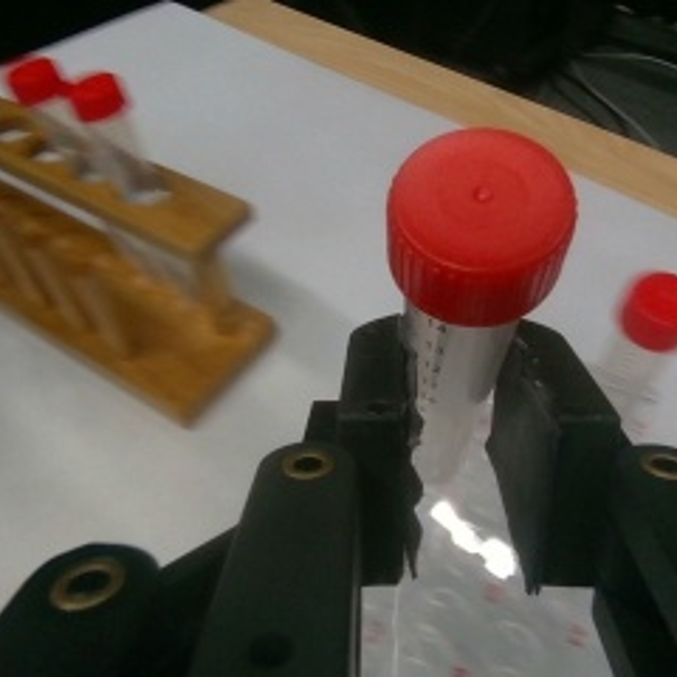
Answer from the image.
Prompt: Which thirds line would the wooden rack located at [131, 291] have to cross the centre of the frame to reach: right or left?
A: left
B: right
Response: B: right

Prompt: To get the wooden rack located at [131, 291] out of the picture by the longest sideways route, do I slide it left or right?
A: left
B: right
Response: B: right

